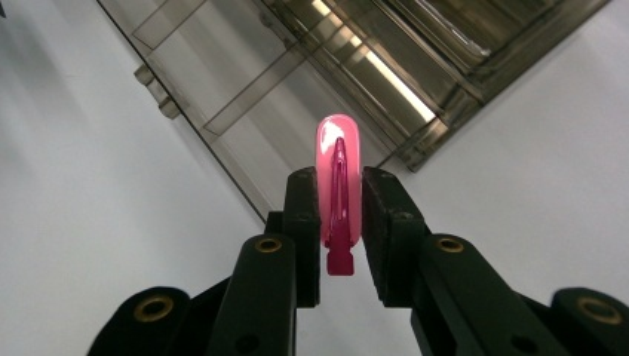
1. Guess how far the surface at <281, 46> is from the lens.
about 21.5 centimetres
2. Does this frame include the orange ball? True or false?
false
